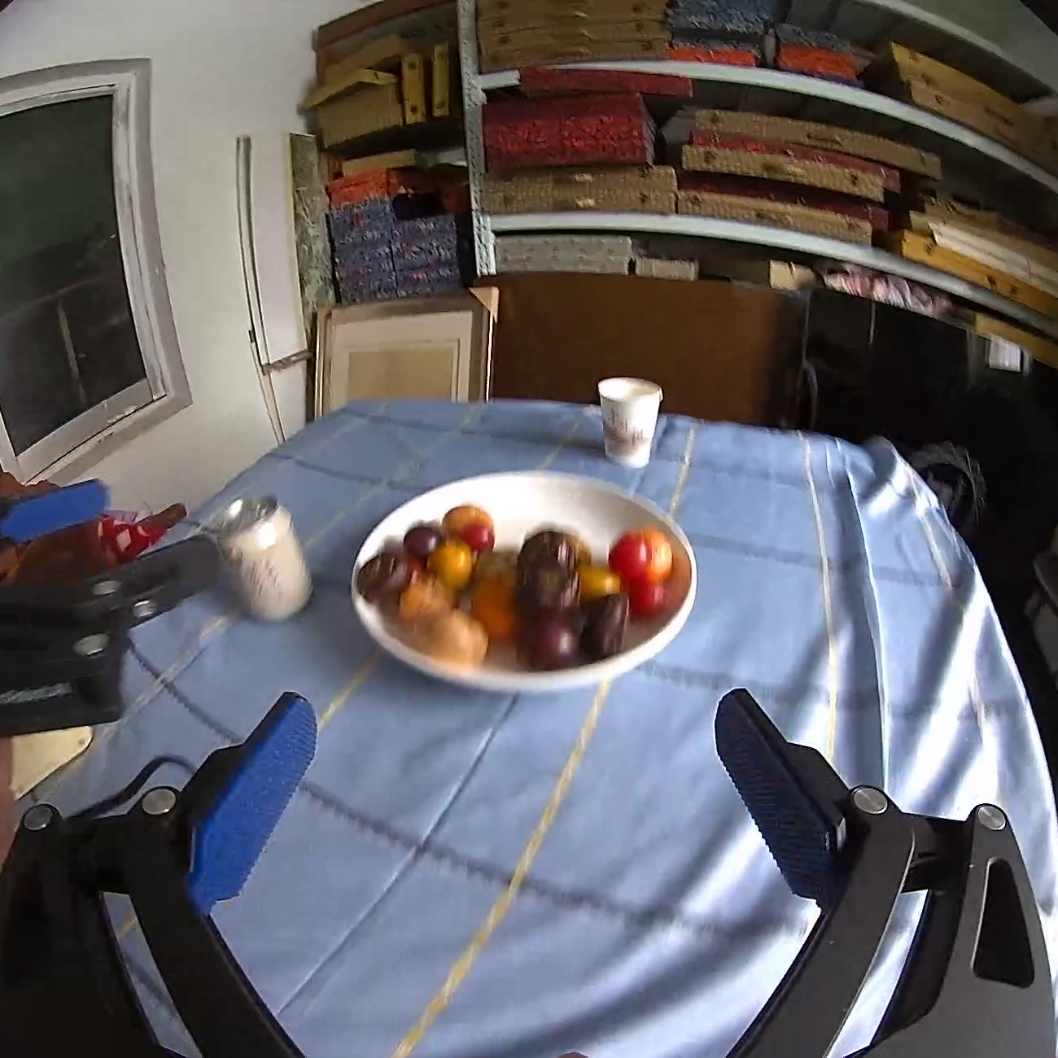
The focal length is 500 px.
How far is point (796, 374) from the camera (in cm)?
110.8
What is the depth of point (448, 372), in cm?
141.9
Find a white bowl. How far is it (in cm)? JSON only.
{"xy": [530, 501], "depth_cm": 47.3}
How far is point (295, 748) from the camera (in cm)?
10.0
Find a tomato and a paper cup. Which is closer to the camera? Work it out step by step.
Tomato: pixel (647, 596), depth ~ 33.8 cm
Paper cup: pixel (629, 402), depth ~ 52.0 cm
Comparison: 33.8 < 52.0
Closer: tomato
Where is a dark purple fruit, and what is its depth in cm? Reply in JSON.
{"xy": [421, 541], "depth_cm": 38.8}
